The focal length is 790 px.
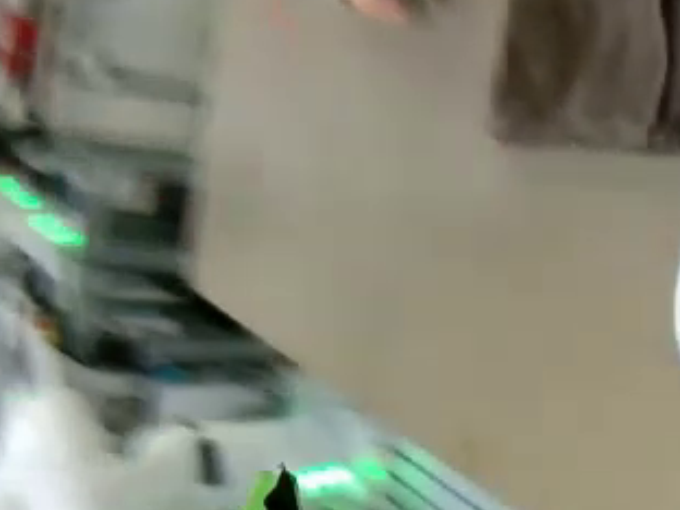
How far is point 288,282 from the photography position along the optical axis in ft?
2.677

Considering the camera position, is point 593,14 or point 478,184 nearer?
point 593,14

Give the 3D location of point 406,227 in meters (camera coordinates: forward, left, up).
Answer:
(0.642, -0.054, 0.022)

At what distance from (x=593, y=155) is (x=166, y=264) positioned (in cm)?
200.2

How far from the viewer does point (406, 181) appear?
64.5cm

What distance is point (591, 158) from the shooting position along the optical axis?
0.477 m

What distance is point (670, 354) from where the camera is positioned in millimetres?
418

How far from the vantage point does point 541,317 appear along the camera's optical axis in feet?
1.670

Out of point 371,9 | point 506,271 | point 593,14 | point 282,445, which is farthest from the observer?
point 282,445

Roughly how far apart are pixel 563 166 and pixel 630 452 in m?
0.185

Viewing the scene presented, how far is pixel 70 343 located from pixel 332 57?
176.6cm

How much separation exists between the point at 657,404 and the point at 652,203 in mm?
115

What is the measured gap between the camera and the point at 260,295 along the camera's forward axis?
0.869 m

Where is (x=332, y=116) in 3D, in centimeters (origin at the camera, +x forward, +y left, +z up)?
(75.1, 0.8, 13.2)

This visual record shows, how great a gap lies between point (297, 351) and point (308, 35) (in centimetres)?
32.3

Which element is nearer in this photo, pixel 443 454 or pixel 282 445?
pixel 443 454

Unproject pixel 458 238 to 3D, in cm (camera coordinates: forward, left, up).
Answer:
(58.4, -8.8, 1.2)

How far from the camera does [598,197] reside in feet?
1.545

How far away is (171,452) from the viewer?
2.794ft

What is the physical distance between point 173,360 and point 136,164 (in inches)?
24.92

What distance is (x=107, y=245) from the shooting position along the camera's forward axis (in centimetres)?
226.3

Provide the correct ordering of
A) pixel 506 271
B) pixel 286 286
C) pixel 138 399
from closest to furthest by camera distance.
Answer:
pixel 506 271
pixel 286 286
pixel 138 399
